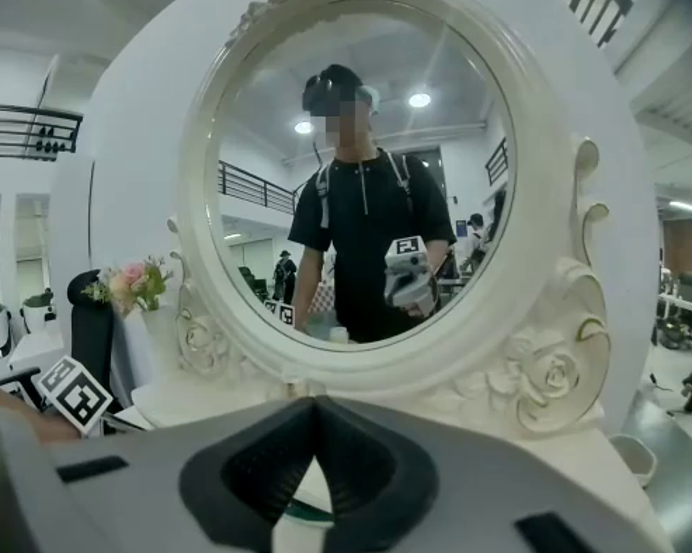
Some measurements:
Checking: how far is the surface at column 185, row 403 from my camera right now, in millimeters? approximately 263 millimeters
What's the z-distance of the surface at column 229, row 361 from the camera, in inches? approximately 12.1 inches
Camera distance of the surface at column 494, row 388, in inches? approximately 7.6 inches
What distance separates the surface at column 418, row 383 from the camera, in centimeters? approximately 20.6 centimeters
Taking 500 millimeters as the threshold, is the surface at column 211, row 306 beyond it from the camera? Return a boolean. false
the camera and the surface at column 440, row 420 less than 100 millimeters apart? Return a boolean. false
